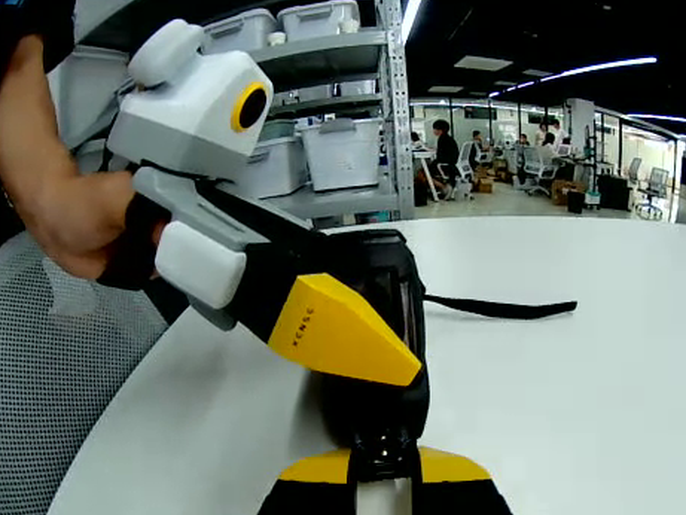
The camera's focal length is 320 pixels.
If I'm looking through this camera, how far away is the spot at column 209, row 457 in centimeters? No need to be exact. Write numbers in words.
Thirteen centimetres
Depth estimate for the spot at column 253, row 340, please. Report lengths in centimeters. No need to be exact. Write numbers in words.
Twenty-three centimetres
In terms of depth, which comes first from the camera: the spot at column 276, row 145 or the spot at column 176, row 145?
The spot at column 176, row 145
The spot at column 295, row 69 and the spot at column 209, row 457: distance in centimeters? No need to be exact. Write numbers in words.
One hundred twenty centimetres
